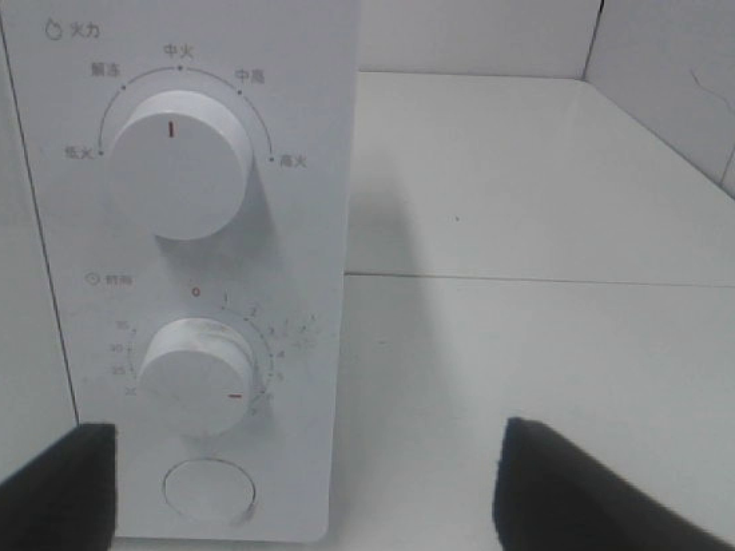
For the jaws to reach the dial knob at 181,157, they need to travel 31 mm to the left, 44 mm up and 73 mm forward.
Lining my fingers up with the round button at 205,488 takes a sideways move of 37 mm to the left.
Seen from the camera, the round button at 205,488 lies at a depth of 258 mm.
